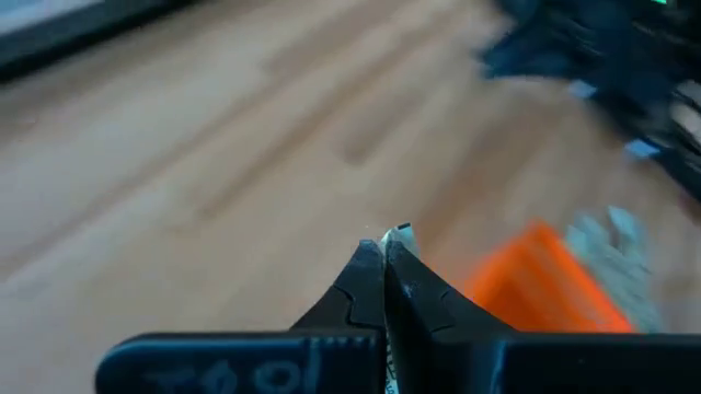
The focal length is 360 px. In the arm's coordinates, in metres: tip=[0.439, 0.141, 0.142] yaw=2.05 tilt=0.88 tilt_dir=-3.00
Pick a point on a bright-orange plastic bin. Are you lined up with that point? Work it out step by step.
Bright-orange plastic bin: pixel (531, 285)
Going straight down, the gripper lands at: (291, 322)
Offset right in the picture ≈ 0.189 m
Offset up in the picture ≈ 0.035 m
Picture right, in the arm's axes = (cos(yaw), sin(yaw)) = (cos(2.05), sin(2.05)) = (-0.461, 0.887)
Picture up, in the arm's axes = (-sin(yaw), cos(yaw)) = (-0.887, -0.461)
Move = offset right · picture right + offset up · picture up = 0.189 · (-0.461, 0.887) + 0.035 · (-0.887, -0.461) = (-0.118, 0.152) m
Goal = tip + move = (0.439, 0.141) + (-0.118, 0.152) = (0.321, 0.293) m
Distance to move = √((-0.118)² + 0.152²) = 0.192 m
Lined up (within 0.02 m)? 0.192 ≥ 0.02, so no
